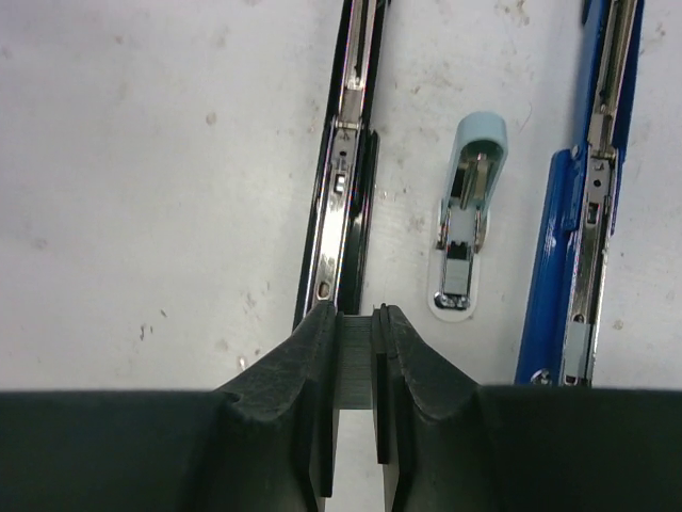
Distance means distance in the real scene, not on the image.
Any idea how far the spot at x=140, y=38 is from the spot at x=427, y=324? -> About 0.24 m
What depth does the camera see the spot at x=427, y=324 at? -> About 0.26 m
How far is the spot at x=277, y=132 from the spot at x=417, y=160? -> About 0.08 m
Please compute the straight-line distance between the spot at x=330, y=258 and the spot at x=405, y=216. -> About 0.05 m
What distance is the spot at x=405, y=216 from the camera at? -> About 0.26 m
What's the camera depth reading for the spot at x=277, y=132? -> About 0.27 m
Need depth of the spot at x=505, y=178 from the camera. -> About 0.26 m
